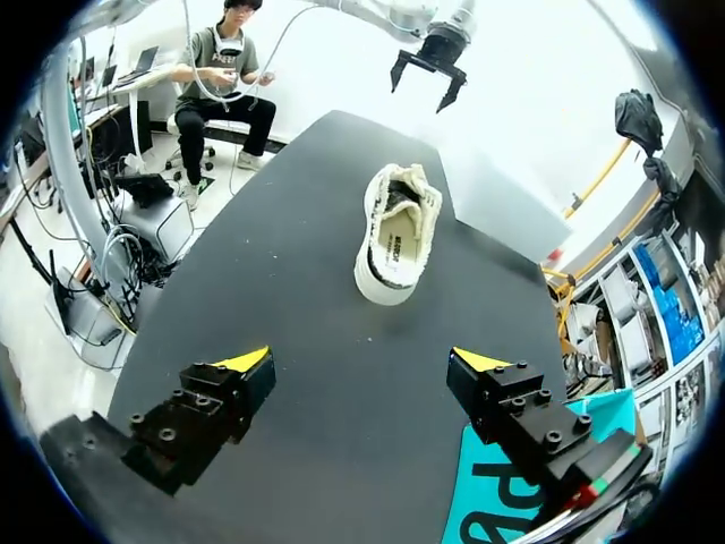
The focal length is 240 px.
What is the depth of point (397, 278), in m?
0.262
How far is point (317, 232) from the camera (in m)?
0.315
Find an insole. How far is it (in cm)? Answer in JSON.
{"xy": [397, 255], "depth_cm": 30.3}
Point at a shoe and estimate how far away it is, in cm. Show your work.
Position in the image: (401, 203)
Opposite edges: (365, 226), (432, 242)
Size in pixels = sqrt((432 - 365)^2 + (242 - 226)^2) = 69 px
Actual size: about 8.3 cm
Distance = focal length * actual size / size in pixels = 240 * 8.3 / 69 = 28.9 cm
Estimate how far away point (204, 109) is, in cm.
89.0
